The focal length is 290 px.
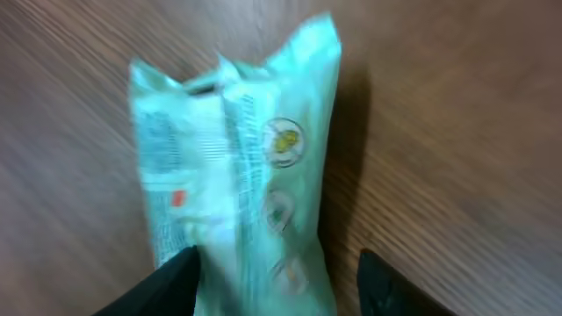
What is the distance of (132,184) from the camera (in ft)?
0.45

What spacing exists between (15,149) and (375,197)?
0.19 meters

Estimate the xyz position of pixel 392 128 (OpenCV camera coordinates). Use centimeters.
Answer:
(4.0, -1.0, 10.0)

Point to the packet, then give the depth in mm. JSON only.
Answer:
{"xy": [237, 158], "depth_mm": 84}

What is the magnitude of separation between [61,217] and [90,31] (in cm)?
9.8

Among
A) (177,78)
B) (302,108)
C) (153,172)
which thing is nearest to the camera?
(302,108)

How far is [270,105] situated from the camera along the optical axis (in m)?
0.08

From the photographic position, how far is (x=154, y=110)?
96 millimetres

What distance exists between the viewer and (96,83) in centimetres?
13.6

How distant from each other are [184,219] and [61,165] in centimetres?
10.0

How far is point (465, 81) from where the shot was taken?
9.2 centimetres

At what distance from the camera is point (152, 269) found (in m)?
0.14

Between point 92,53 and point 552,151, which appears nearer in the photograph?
point 552,151

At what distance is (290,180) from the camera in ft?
0.27

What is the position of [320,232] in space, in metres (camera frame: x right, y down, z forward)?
(0.016, 0.029, 0.111)

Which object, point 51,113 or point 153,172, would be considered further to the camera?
point 51,113

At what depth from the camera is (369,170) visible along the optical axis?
0.341 feet

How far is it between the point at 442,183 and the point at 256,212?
6.5 centimetres
